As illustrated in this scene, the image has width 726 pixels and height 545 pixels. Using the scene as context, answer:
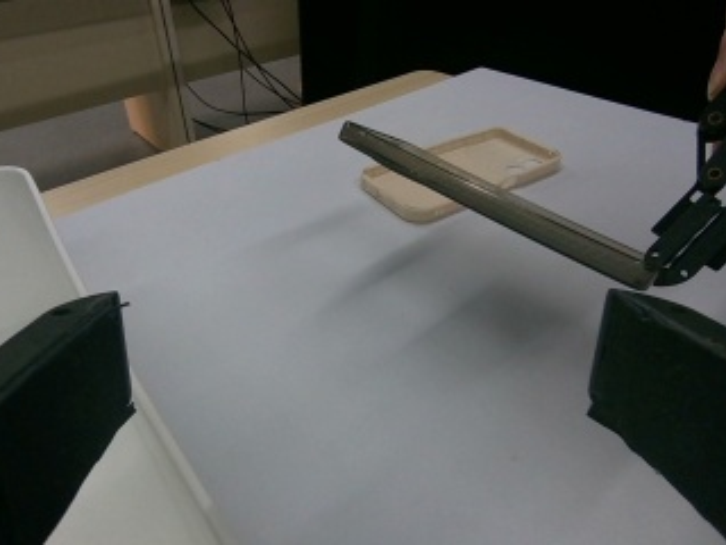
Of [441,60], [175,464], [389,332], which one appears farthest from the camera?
[441,60]

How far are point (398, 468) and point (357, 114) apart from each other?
1.355 ft

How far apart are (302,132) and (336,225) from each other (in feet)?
0.582

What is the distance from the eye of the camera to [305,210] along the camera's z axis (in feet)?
1.286

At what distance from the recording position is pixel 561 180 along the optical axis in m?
0.431

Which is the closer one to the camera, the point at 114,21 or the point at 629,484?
the point at 629,484

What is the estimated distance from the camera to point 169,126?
68.82 inches

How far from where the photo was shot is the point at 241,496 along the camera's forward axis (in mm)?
209

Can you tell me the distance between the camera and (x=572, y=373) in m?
0.272

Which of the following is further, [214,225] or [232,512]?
[214,225]

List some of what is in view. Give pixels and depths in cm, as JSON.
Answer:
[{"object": "dark case", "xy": [486, 200], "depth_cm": 23.0}]

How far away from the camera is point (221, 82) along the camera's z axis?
2228 millimetres

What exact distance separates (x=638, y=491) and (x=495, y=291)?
134 mm

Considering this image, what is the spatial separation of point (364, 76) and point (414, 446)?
4.726 feet

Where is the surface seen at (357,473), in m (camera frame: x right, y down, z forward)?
(-0.003, 0.090, 0.221)

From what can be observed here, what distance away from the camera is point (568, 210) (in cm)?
39.7

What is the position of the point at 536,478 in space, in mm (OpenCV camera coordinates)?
(76, 91, 224)

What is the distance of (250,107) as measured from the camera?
85.68 inches
